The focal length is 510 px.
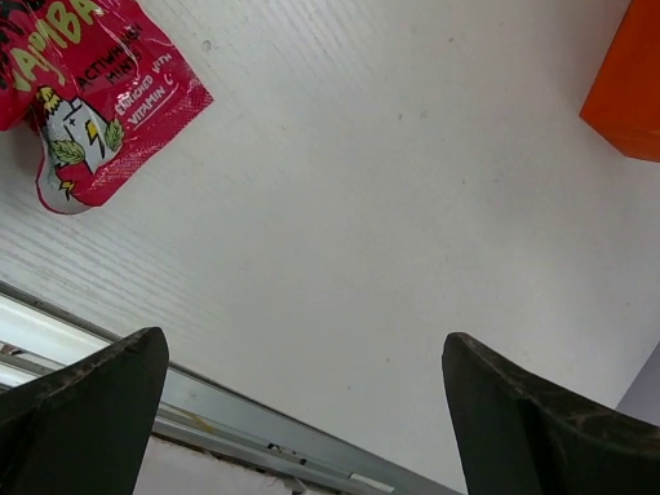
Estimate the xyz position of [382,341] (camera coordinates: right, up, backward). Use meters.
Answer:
(0.038, -0.068, -0.365)

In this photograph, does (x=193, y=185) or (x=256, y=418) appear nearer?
(x=193, y=185)

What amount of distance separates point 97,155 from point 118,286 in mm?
66

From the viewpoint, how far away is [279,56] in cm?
24.5

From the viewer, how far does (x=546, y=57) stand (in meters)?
0.37

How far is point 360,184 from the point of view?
0.991 ft

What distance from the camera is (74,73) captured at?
7.40 inches

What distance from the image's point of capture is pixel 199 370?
0.28 metres

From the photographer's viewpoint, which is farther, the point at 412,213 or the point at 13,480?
the point at 412,213

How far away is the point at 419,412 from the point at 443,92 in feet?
0.85

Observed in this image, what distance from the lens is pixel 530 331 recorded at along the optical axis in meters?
0.50

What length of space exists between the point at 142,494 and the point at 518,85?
1.170ft

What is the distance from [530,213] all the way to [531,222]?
0.01 metres

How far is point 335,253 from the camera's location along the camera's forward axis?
1.014ft

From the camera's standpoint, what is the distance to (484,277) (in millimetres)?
415

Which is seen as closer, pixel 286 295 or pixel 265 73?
pixel 265 73

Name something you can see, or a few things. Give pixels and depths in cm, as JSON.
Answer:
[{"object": "metal rail", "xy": [238, 419], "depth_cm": 31.1}]

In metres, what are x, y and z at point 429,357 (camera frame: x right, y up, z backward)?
(0.080, -0.088, -0.406)
